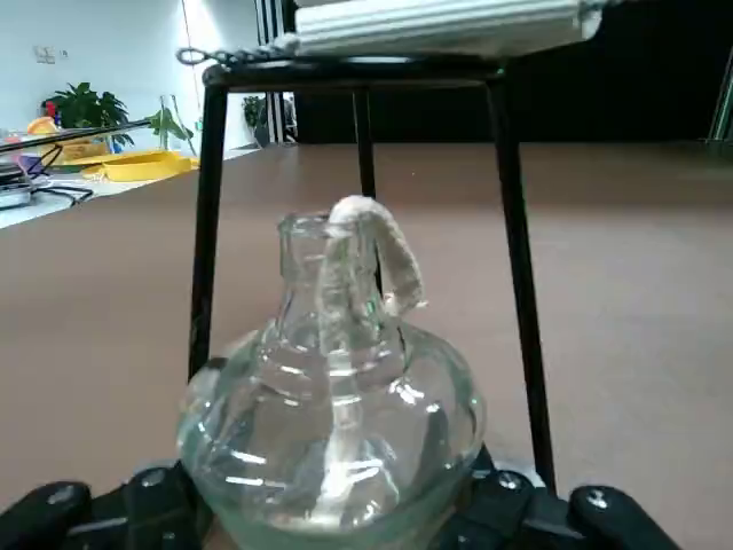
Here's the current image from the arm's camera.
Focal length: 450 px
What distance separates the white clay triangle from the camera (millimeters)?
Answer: 88 mm
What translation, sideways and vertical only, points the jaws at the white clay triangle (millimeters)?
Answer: right 22 mm / up 110 mm
